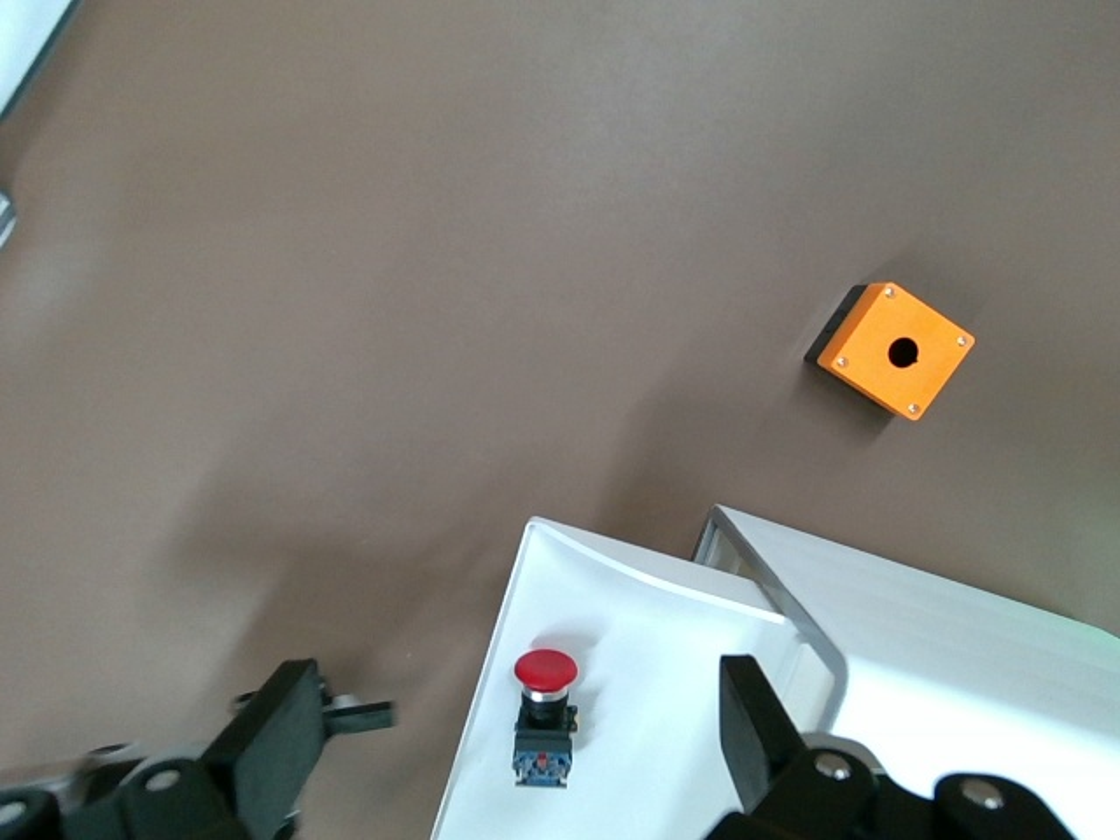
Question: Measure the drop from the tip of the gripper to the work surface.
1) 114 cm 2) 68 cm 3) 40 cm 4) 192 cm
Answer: 3

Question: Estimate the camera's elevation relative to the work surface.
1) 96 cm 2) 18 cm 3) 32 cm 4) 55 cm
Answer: 4

